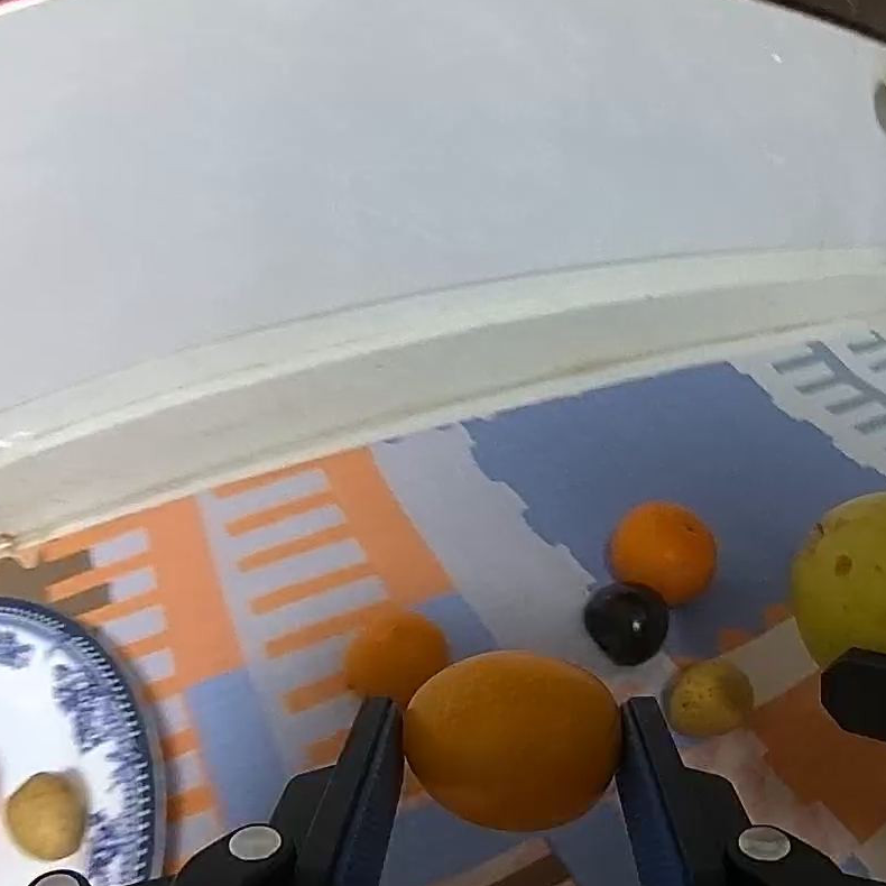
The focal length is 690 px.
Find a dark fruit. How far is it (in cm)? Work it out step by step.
Location: (625, 616)
Edges: (597, 589), (658, 650)
Apparent size = √((658 − 597)² + (650 − 589)²) = 86 px
True size ≈ 3.0 cm
Distance = focal length × true size / apparent size = 690 × 3.0 / 86 = 24.1 cm
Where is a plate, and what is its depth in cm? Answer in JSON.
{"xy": [8, 681], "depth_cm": 21.0}
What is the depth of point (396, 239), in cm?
31.7
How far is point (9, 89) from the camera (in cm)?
17.7
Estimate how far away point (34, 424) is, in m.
0.271
